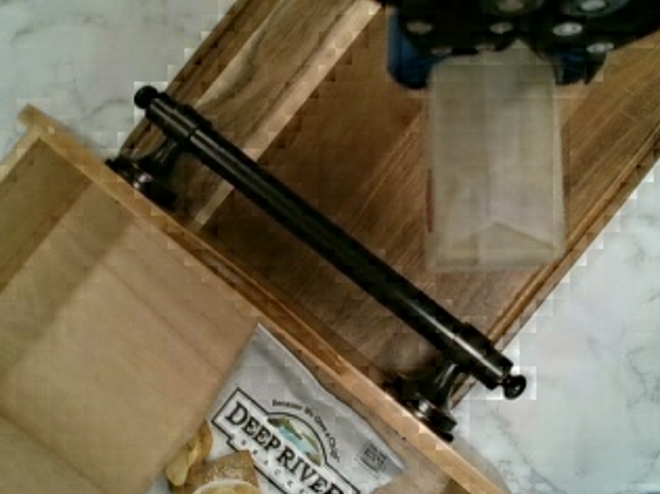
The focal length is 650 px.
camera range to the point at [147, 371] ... 469 millimeters
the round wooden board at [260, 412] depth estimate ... Round wooden board not visible
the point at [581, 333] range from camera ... 464 millimeters
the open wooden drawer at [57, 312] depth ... 482 millimeters
